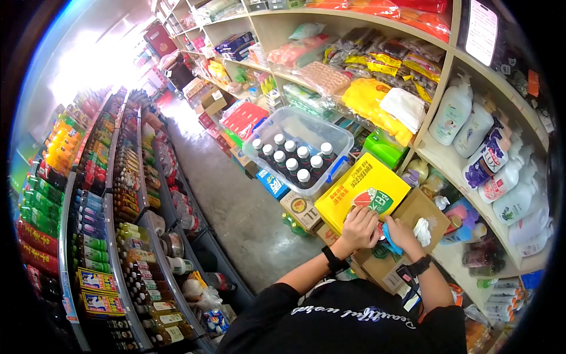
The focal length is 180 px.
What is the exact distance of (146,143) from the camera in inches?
66.11

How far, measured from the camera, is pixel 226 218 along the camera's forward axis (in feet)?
5.676

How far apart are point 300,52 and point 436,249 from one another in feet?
3.819

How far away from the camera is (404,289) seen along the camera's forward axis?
479 millimetres

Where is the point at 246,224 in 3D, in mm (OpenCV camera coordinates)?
(-369, 448, 1643)

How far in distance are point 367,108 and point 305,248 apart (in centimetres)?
123.0

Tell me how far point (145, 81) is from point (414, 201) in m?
5.277

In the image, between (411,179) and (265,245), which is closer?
(411,179)

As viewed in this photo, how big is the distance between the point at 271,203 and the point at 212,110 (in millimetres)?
1069

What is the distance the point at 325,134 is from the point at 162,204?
1.483m

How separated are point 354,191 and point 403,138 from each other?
0.765ft

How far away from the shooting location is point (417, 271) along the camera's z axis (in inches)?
12.63

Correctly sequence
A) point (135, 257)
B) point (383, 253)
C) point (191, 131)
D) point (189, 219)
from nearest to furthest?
point (383, 253), point (135, 257), point (189, 219), point (191, 131)

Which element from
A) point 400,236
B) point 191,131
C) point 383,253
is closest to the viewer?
point 400,236

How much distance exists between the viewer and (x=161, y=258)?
0.775m

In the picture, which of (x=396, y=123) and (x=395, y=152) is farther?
(x=395, y=152)

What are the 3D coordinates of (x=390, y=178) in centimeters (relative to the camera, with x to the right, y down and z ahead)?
(34.3, 0.5, 51.9)

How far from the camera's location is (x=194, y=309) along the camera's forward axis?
753mm

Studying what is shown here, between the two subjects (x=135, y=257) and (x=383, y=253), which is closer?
(x=383, y=253)

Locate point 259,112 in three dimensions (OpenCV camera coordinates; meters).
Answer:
(-0.157, -0.397, 1.068)

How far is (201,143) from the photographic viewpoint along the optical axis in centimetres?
229.6

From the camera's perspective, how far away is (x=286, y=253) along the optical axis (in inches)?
57.07

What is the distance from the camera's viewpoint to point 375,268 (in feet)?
1.552
